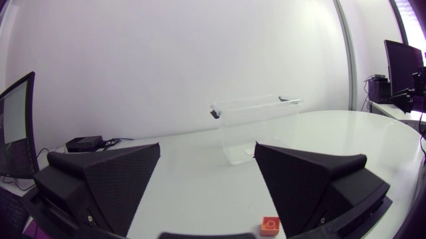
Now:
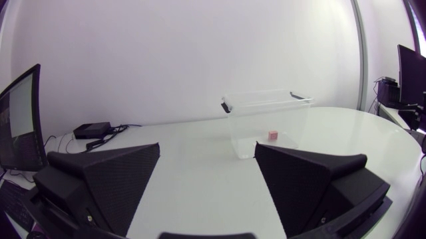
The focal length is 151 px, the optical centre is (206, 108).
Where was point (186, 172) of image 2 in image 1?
[177, 181]
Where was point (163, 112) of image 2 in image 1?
[154, 125]
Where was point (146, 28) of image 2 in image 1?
[136, 42]
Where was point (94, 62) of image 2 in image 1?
[86, 76]
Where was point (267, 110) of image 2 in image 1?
[256, 113]
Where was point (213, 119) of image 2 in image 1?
[203, 131]
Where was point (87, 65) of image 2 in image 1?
[79, 78]
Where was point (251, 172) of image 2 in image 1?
[245, 177]
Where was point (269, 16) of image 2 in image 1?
[255, 26]
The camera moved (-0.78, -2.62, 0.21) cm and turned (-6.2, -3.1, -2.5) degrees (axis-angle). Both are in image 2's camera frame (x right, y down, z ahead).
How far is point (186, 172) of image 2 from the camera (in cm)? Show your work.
Match in image 1: (177, 181)
Lens distortion: too large to triangulate
Estimated depth ≈ 40.3 cm
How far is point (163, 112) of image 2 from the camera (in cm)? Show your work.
Match in image 1: (154, 125)
Lens distortion: small
With the camera's turn undone = (154, 125) rotated by (6.2, 3.1, 2.5) degrees = (163, 106)
Parallax in y = 106 − 112 = -6 px, too small to triangulate
Estimated depth ≈ 78.9 cm
